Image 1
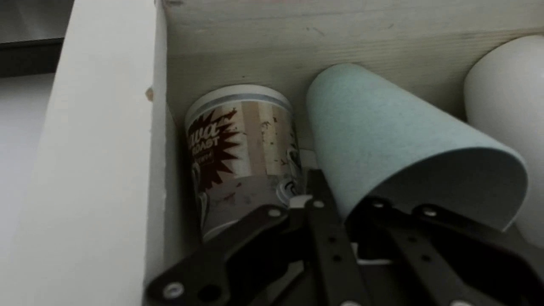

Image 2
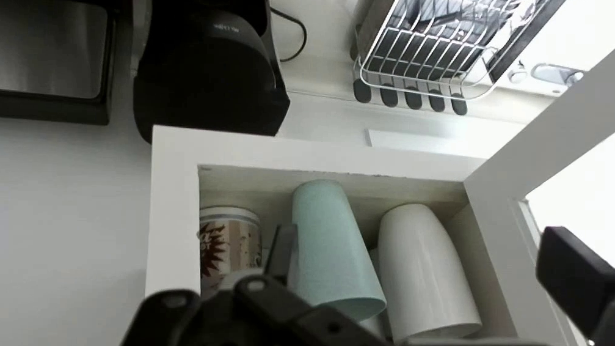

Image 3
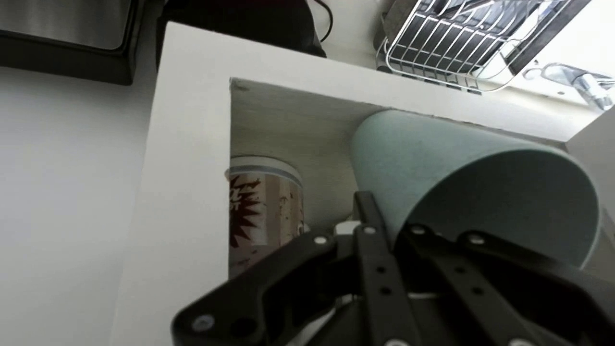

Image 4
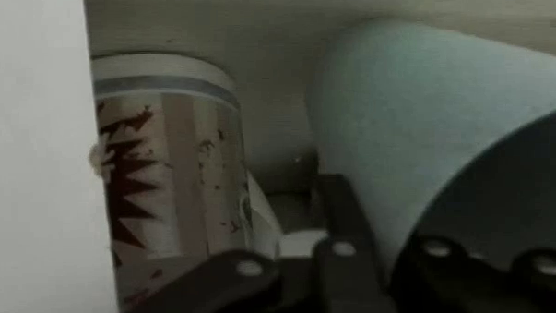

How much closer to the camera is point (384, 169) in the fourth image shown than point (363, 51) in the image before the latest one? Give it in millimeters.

673 millimeters.

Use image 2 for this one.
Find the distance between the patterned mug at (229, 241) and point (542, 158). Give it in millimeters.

316 millimeters.

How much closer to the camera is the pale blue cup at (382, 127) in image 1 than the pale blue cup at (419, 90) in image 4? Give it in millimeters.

31 millimeters.

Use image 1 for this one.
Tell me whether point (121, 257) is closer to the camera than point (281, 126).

Yes.

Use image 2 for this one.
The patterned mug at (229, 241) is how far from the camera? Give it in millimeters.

452 millimeters.

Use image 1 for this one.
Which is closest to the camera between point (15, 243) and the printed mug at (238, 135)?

Point (15, 243).

